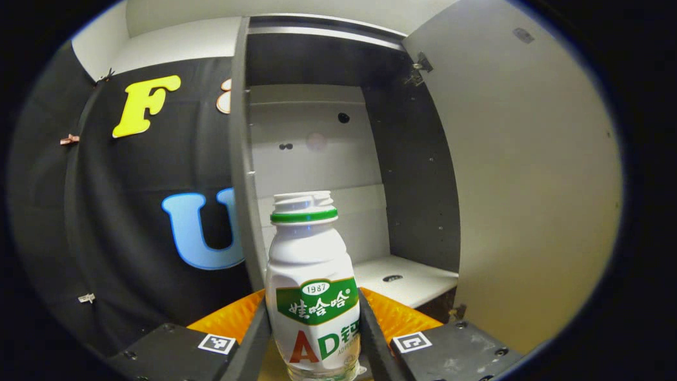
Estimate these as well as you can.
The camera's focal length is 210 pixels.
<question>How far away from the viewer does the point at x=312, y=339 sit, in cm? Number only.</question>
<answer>9.3</answer>
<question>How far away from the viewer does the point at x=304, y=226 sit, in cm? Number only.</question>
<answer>11.2</answer>
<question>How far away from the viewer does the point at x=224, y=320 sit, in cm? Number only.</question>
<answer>8.4</answer>
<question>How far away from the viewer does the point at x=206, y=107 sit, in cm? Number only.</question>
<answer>27.3</answer>
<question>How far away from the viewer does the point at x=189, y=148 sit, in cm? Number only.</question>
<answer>25.7</answer>
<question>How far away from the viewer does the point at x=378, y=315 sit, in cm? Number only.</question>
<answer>10.2</answer>
